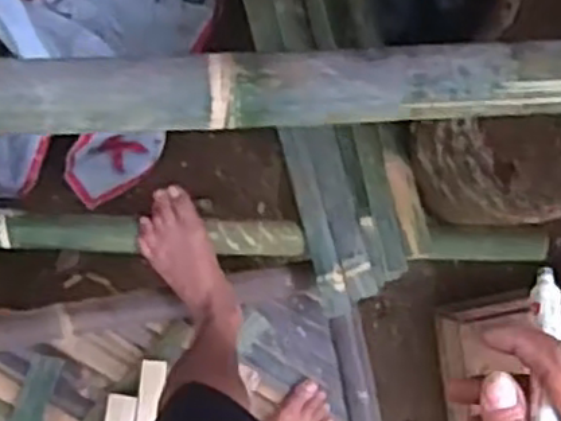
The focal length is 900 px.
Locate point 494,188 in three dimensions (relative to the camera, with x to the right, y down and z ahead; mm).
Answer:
(252, -23, 1068)

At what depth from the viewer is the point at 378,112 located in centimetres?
66.6

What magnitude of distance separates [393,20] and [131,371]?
2.845 feet

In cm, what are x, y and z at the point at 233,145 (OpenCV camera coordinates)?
(-9.8, -13.0, 195.2)

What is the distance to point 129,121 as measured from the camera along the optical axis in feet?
2.149

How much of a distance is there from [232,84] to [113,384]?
0.769 meters

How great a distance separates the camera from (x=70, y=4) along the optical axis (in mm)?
1767

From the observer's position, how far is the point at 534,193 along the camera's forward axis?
3.173ft

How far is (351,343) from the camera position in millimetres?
1321

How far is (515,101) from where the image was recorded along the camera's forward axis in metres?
0.671

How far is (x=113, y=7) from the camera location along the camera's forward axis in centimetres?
179.2

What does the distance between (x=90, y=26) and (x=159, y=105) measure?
1212mm

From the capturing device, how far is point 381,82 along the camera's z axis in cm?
66.0

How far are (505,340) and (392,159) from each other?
883mm

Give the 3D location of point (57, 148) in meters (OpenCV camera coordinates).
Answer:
(-0.445, -0.117, 1.852)

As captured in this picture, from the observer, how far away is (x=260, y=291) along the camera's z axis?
134.7 cm
